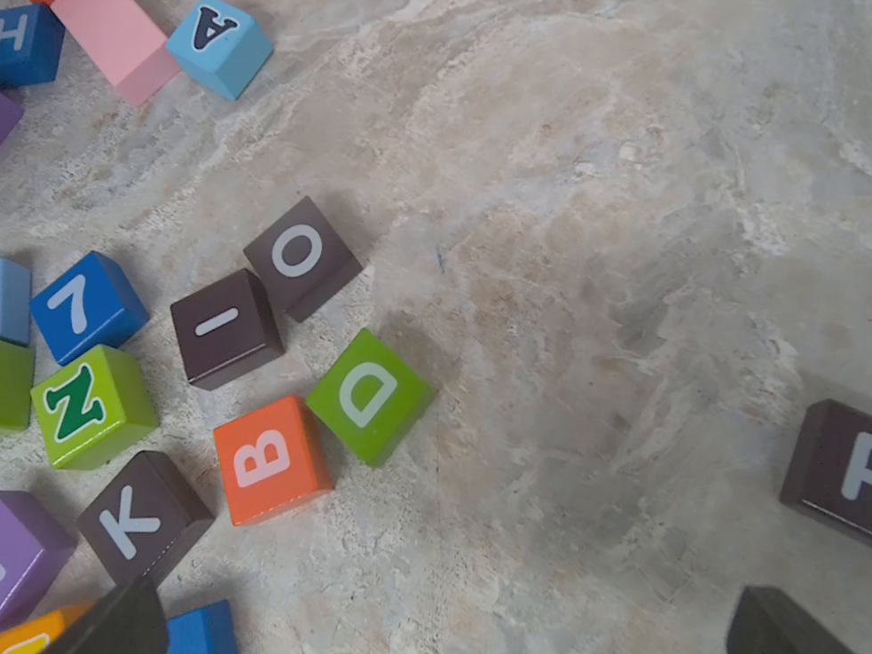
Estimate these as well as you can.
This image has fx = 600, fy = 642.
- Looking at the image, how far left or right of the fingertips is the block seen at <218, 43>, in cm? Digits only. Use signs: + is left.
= 9.3
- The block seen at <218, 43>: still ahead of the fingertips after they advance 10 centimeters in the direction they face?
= Yes
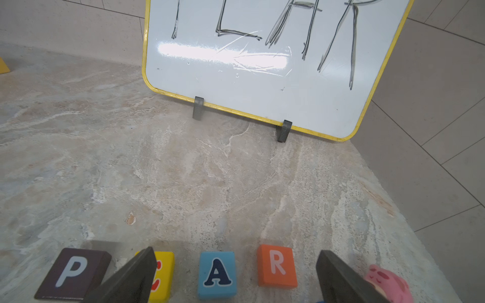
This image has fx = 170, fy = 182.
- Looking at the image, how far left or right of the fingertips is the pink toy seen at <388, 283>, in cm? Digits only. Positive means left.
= -12.8
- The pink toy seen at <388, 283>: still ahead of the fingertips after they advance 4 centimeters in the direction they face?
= No
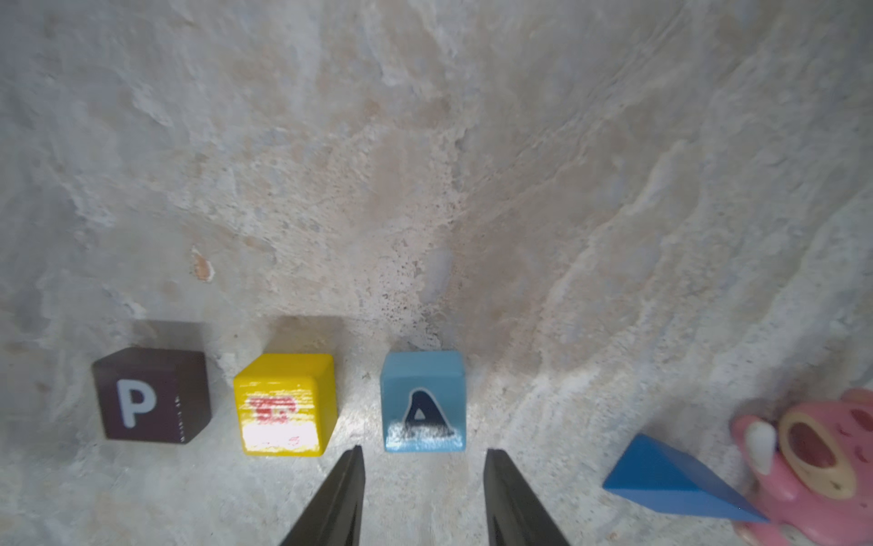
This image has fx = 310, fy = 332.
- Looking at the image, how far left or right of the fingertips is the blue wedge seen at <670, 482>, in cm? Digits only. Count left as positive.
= -8.8
